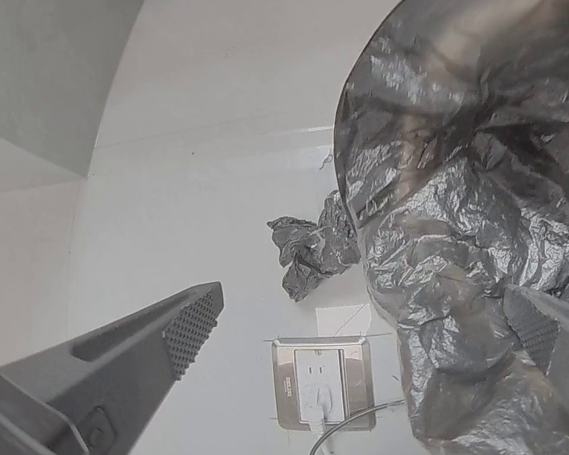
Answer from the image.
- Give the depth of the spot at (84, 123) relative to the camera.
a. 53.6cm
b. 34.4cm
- a
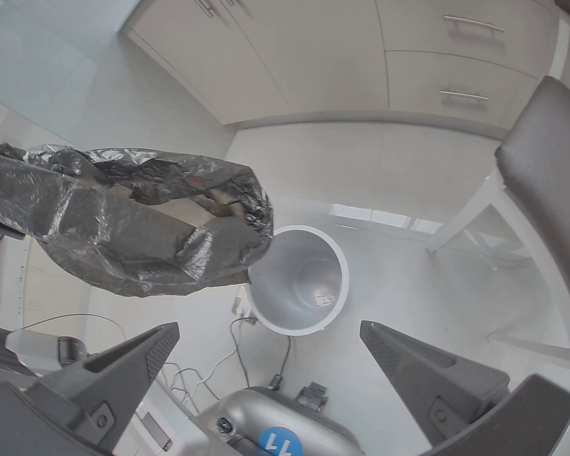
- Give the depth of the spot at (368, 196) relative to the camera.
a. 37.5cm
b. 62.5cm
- b
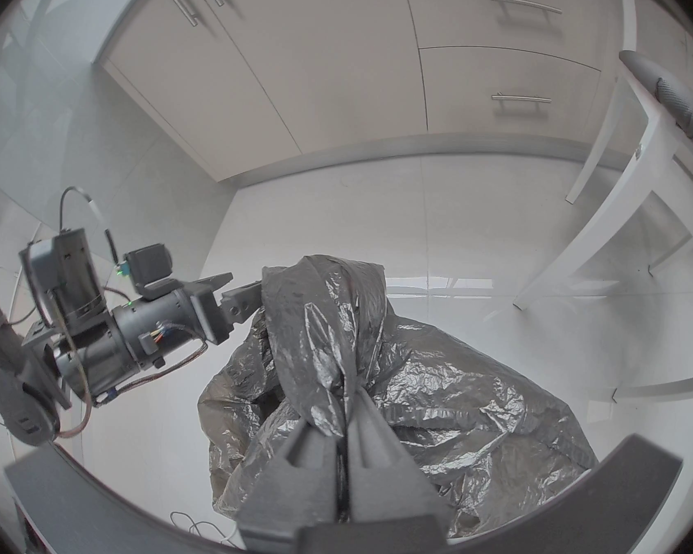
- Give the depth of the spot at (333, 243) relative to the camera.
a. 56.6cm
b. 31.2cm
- a
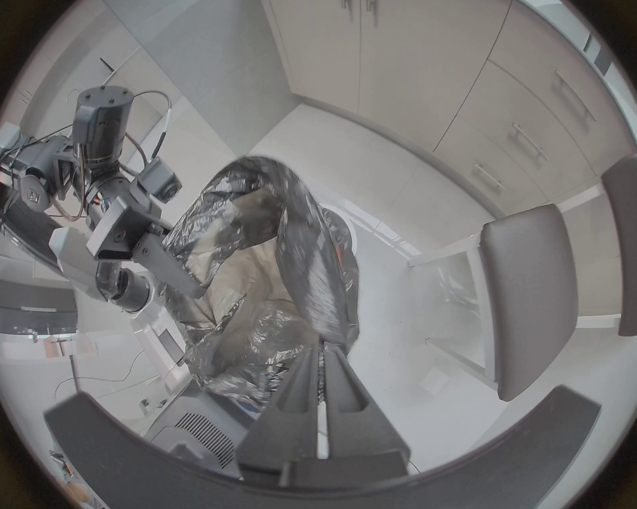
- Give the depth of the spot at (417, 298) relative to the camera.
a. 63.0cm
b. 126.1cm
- a
